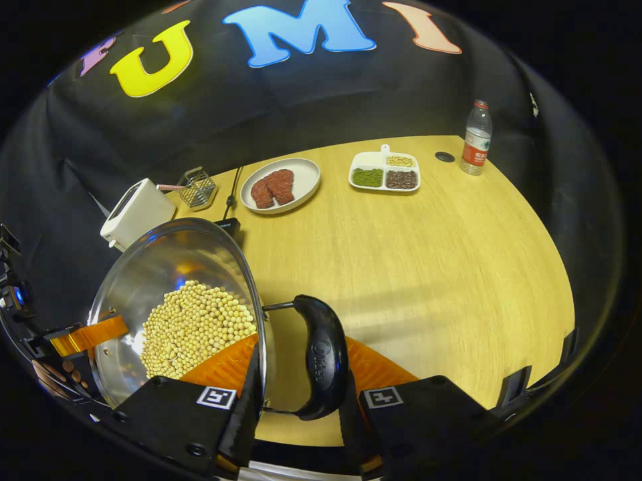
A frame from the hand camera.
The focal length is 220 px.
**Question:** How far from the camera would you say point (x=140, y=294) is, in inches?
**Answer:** 7.9 in.

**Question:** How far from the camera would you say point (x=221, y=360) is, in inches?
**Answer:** 3.5 in.

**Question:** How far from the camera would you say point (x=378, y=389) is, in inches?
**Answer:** 2.6 in.

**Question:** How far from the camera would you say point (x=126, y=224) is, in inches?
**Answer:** 14.6 in.

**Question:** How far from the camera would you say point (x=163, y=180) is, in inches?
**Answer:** 24.3 in.

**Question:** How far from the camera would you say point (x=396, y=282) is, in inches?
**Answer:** 12.2 in.

